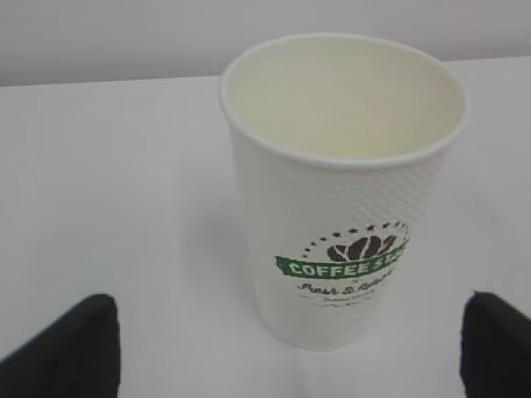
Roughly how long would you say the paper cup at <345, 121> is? 11.3 cm.
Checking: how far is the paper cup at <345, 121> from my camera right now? 25.3 cm.
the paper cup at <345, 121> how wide 7.0 cm.
